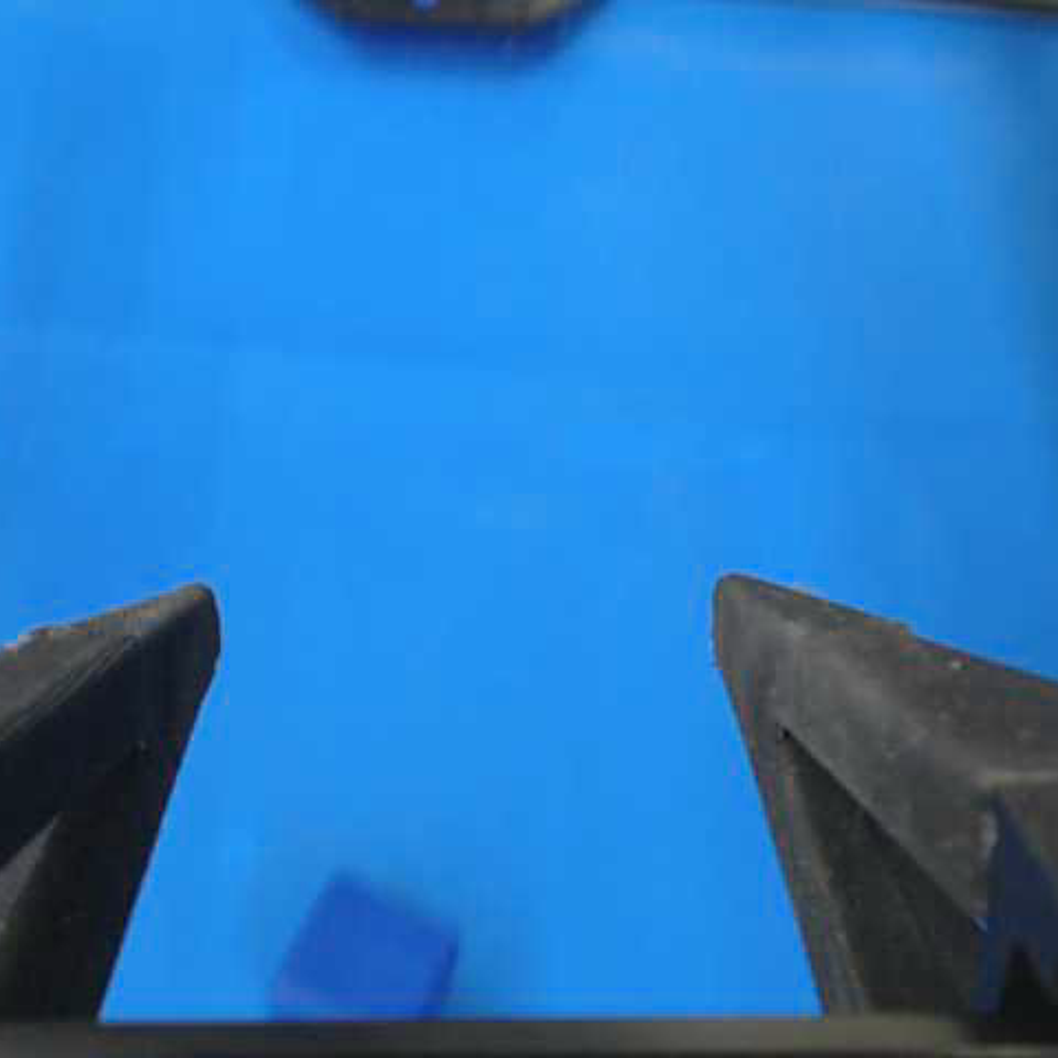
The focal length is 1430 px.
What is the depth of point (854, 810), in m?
0.127
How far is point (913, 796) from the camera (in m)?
0.101
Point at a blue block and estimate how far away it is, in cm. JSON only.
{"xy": [366, 959], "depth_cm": 36.3}
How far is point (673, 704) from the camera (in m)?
0.467
